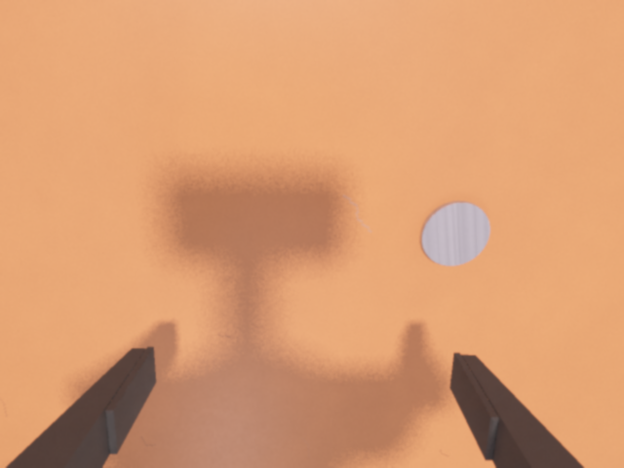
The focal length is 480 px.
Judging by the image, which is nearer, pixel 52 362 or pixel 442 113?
pixel 442 113

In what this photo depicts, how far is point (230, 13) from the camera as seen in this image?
11.0 centimetres

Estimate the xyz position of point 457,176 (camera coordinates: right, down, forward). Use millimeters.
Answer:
(40, -16, 131)

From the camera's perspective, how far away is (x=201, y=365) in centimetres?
14.9

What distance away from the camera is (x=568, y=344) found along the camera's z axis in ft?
0.521

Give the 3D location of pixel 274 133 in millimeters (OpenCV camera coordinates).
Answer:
(-9, -25, 122)

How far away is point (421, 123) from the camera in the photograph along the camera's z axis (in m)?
0.124

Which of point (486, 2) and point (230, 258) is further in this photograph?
point (230, 258)

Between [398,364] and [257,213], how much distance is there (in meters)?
0.069

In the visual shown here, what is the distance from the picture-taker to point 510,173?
0.132 metres

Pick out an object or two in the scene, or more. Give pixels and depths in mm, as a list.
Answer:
- coin (454,233): 136 mm

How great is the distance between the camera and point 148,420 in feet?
0.514

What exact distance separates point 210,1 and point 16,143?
2.30 inches

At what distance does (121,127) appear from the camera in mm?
118

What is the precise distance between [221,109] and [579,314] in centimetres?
12.7

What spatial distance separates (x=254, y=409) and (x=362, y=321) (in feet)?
0.155

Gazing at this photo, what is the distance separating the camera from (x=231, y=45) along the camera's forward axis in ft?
0.369

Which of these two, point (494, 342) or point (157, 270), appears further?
point (494, 342)
